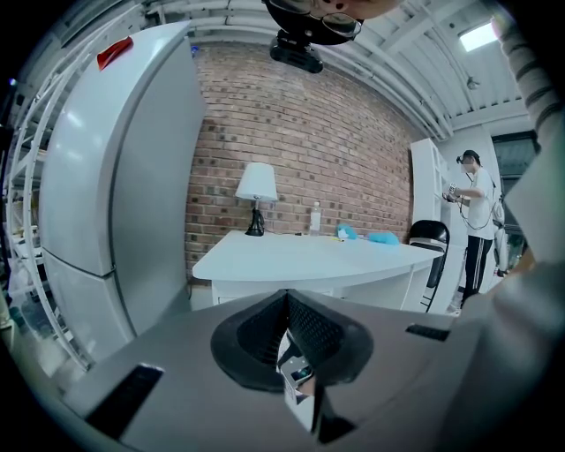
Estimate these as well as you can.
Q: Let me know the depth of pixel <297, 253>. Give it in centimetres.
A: Approximately 43.0 centimetres.
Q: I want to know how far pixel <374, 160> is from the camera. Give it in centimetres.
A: Approximately 102.8 centimetres.
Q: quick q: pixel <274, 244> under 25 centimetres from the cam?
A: No.
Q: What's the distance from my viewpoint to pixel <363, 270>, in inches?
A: The camera is 12.2 inches from pixel <363, 270>.
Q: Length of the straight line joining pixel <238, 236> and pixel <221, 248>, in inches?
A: Roughly 9.3 inches in a straight line.
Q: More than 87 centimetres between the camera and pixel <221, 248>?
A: No.
